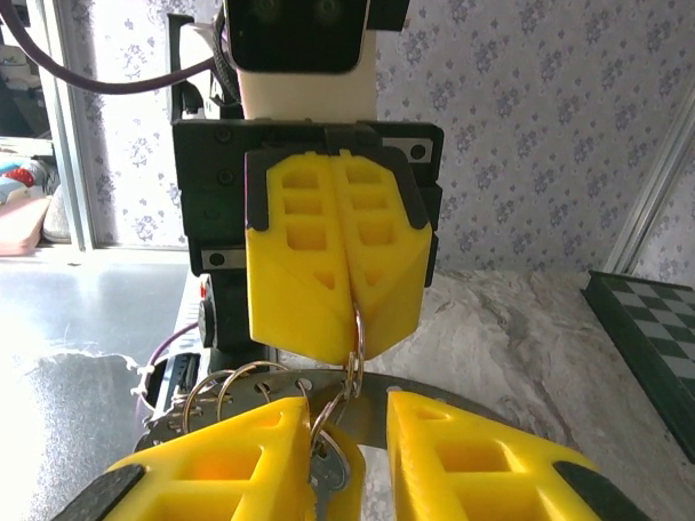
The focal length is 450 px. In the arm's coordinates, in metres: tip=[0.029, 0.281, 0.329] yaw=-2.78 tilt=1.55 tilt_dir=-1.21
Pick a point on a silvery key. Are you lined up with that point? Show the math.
Silvery key: at (326, 473)
Where the gripper would land if lowered straight down: (340, 471)
Gap right in the picture ≈ -0.002 m
Gap up in the picture ≈ 0.002 m
Picture right, in the arm's axes = (cos(yaw), sin(yaw)) = (cos(-2.78), sin(-2.78)) = (-0.935, -0.354)
Picture up, in the arm's axes = (-sin(yaw), cos(yaw)) = (0.354, -0.935)
Move = gap right · picture right + gap up · picture up = -0.002 · (-0.935, -0.354) + 0.002 · (0.354, -0.935) = (0.003, -0.001) m
Goal = tip + move = (0.029, 0.281) + (0.003, -0.001) = (0.032, 0.280) m
Distance to move = √(0.003² + (-0.001)²) = 0.003 m
Lined up (within 0.02 m)? 0.003 < 0.02, so yes
